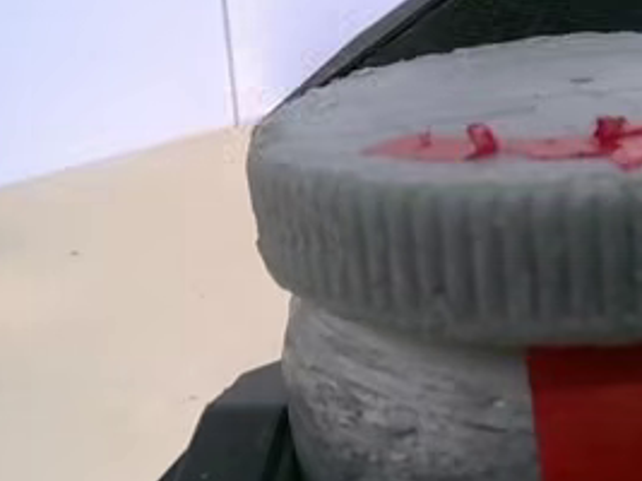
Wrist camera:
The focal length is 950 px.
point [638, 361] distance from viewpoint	5.4 cm.
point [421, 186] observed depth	5.6 cm.
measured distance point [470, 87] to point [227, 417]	3.3 cm.
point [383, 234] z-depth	5.8 cm.
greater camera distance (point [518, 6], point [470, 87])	Point [518, 6].
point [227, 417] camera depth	7.7 cm.
